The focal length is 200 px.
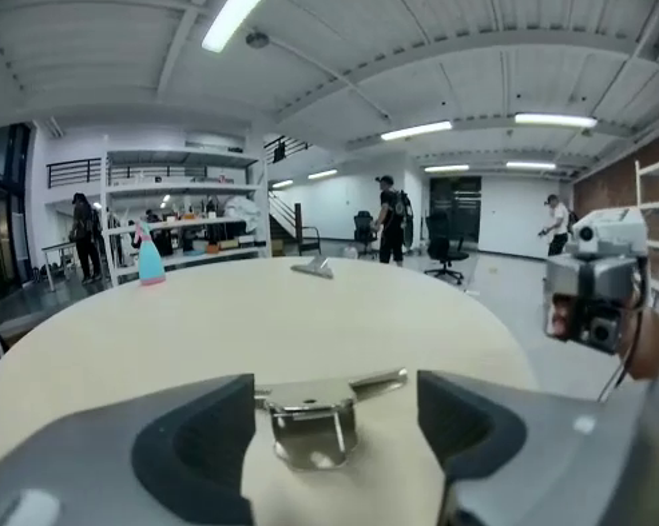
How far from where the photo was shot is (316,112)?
3083 mm

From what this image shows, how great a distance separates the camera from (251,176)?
300.2 cm

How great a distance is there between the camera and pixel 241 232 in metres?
2.786

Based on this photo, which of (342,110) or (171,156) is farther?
(342,110)

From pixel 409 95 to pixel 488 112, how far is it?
60.80 inches

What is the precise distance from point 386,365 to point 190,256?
2604 mm

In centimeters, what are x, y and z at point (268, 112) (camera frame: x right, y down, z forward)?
(-108.7, -268.2, 307.0)

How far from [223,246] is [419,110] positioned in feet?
12.542

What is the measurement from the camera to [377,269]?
0.633m

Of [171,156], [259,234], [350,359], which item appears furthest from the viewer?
[259,234]

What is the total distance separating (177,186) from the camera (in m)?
1.991

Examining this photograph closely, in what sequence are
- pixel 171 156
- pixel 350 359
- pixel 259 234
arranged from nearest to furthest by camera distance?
pixel 350 359 < pixel 171 156 < pixel 259 234

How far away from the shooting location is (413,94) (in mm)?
2433

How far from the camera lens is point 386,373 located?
0.184 metres

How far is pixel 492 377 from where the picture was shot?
173 millimetres

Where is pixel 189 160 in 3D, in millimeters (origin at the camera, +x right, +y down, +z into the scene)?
(-1827, -1357, 2195)

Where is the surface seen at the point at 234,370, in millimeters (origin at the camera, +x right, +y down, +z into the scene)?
(-116, 130, 213)

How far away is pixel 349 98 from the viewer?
104.54 inches

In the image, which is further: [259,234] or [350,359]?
[259,234]

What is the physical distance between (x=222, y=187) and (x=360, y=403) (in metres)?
2.844

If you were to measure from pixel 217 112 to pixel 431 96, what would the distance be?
10.907 feet

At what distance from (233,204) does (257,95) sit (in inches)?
69.82
